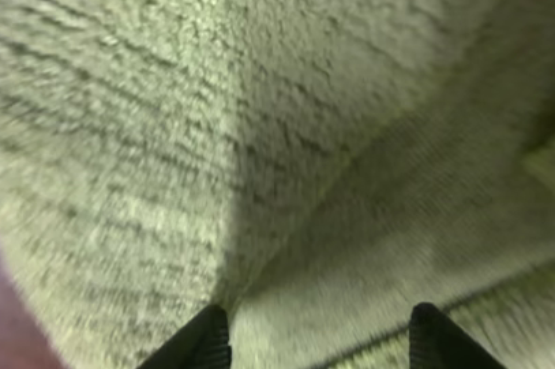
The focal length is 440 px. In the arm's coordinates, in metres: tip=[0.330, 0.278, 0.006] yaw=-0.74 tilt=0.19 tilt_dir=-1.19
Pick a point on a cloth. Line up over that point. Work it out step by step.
Cloth: at (243, 110)
Where the gripper would land: (303, 293)
Gap right in the picture ≈ -0.011 m
Gap up in the picture ≈ 0.048 m
Picture right, in the arm's axes = (cos(yaw), sin(yaw)) = (cos(-0.74), sin(-0.74)) = (0.738, -0.674)
Picture up, in the arm's axes = (-sin(yaw), cos(yaw)) = (0.674, 0.738)
Move = gap right * picture right + gap up * picture up = -0.011 * (0.738, -0.674) + 0.048 * (0.674, 0.738) = (0.024, 0.043) m
New position = tip + move = (0.330, 0.278) + (0.024, 0.043) = (0.354, 0.321) m
Length of the move = sqrt(0.024^2 + 0.043^2) = 0.049 m
Already lined up (within 0.02 m)? 0.049 >= 0.02, so no
